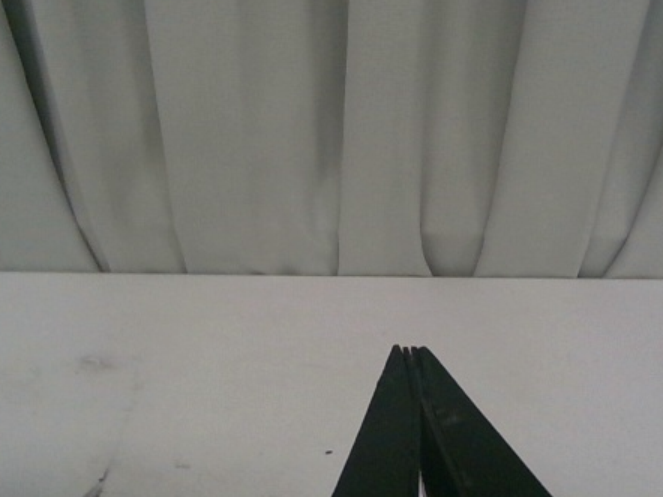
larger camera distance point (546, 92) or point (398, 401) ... point (546, 92)
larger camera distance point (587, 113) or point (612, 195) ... point (612, 195)
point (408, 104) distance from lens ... 44 cm
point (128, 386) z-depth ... 46 cm
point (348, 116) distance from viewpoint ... 45 cm
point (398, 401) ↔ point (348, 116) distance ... 38 cm
